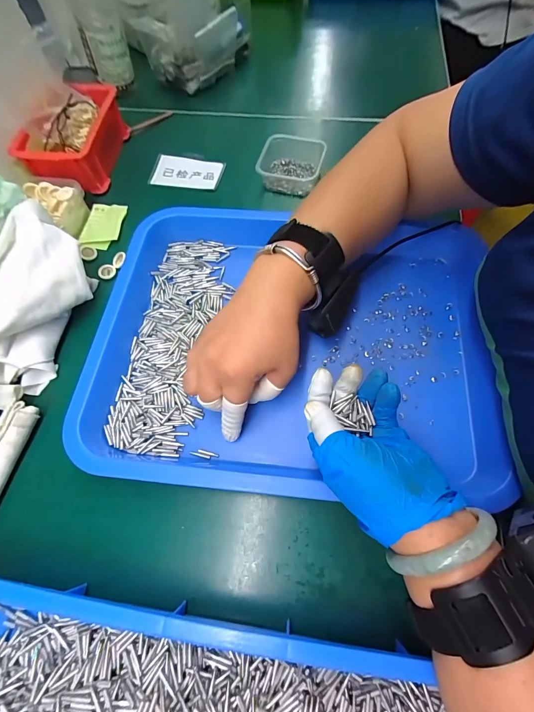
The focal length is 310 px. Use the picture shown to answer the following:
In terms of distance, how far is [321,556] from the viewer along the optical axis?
0.780 ft

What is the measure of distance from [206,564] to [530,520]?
226 millimetres

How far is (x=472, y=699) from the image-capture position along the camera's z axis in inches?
5.22

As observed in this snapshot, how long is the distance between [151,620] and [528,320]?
32.7 centimetres

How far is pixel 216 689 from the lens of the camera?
0.619 ft

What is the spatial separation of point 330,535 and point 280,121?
0.584 meters

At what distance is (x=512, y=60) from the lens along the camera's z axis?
0.727 ft

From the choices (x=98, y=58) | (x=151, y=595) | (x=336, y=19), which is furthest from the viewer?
(x=336, y=19)

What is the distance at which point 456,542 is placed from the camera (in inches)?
6.09

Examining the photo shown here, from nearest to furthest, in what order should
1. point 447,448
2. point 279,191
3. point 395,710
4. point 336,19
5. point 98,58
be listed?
1. point 395,710
2. point 447,448
3. point 279,191
4. point 98,58
5. point 336,19

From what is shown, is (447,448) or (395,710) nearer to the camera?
(395,710)

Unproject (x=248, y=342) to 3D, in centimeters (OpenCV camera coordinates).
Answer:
(-1.2, -0.9, 23.6)

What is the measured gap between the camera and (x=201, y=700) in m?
0.185

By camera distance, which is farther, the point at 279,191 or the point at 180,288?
the point at 279,191

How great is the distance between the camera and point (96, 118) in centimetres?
45.5

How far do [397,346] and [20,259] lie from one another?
36.9cm

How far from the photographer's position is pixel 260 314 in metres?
0.245

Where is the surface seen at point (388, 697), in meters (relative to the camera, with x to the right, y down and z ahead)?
(0.082, 0.229, 0.186)

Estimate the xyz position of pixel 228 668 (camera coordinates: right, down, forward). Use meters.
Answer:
(-0.025, 0.213, 0.197)

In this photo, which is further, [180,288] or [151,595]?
[180,288]

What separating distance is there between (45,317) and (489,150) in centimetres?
40.3

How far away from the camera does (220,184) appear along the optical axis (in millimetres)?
448

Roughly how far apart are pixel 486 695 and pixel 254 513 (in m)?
0.175
